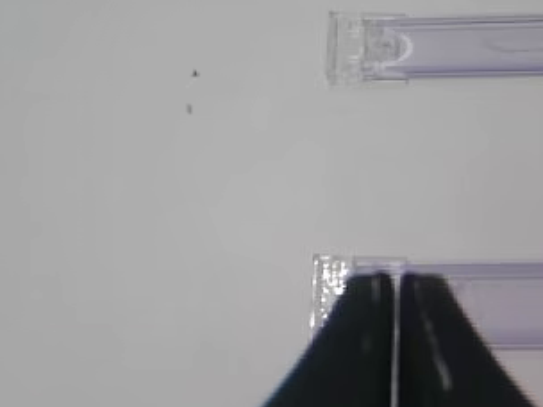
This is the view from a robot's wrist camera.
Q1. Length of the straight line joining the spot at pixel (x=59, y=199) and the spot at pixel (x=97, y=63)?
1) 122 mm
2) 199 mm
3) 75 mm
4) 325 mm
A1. 3) 75 mm

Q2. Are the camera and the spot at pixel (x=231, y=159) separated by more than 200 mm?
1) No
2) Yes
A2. 2) Yes

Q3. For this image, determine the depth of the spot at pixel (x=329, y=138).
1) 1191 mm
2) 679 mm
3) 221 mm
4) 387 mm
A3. 4) 387 mm

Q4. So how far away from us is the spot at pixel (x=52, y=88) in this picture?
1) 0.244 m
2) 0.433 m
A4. 2) 0.433 m

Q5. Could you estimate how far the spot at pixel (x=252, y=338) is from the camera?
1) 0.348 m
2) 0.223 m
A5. 1) 0.348 m

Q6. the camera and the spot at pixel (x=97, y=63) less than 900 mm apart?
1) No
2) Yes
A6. 2) Yes

